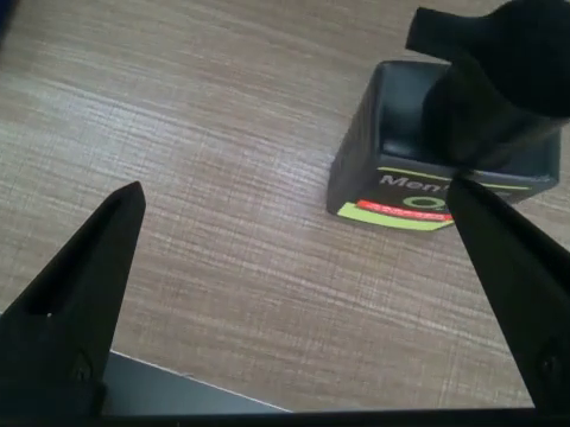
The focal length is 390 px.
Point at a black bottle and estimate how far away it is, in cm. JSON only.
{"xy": [467, 116], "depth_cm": 9.9}
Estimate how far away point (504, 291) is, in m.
0.10
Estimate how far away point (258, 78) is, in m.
0.24
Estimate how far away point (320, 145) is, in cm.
22.9
